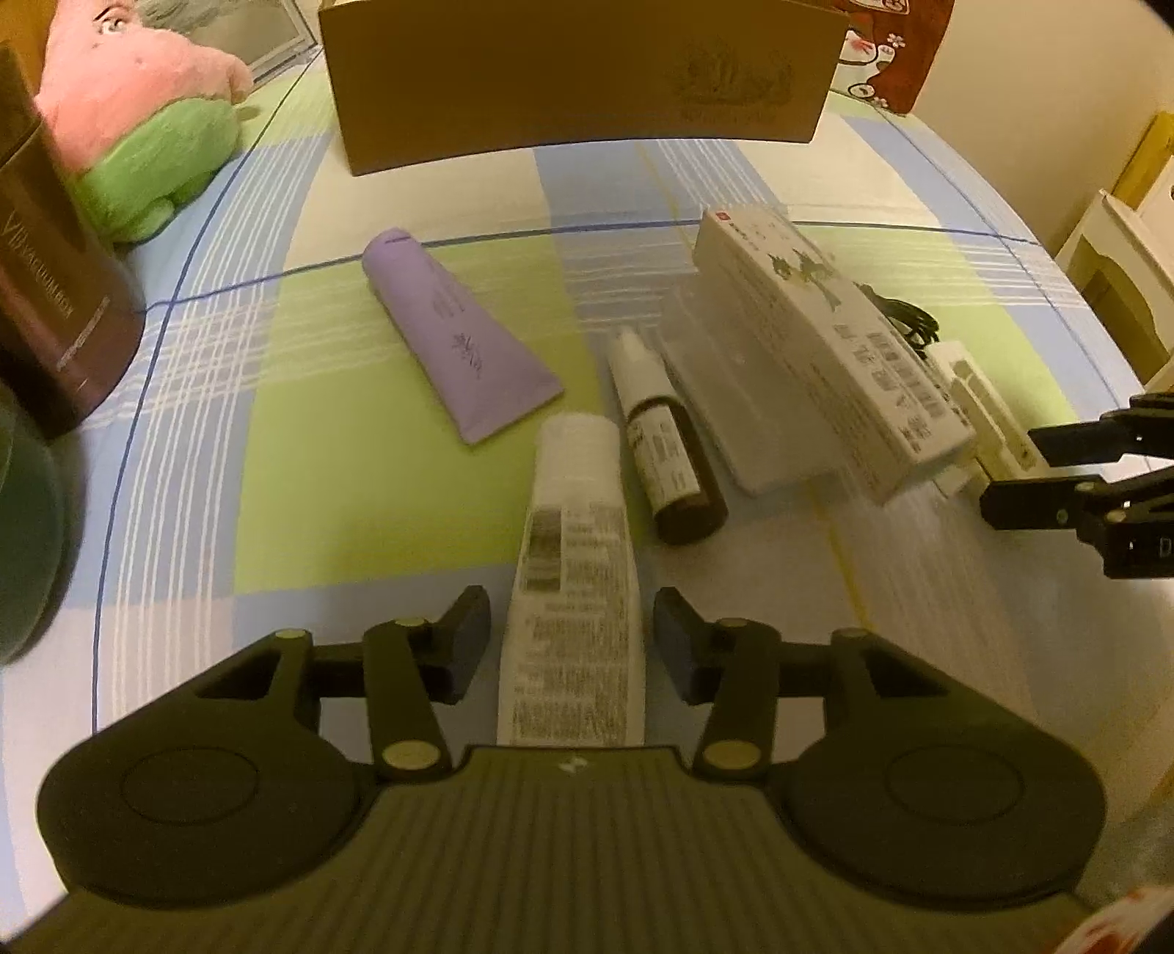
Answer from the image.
If this photo were rotated a quarter turn clockwise, which part would the white carton @ (830, 346) end up in, bottom or top?
Bottom.
Would a hand coming straight in from the right edge of the frame pass the purple tube @ (456, 331)'s horizontal position before reaching the dark dropper bottle @ (665, 441)'s?
No.
Is a small rightward camera yaw a good way to centre the white carton @ (830, 346)?
Yes.
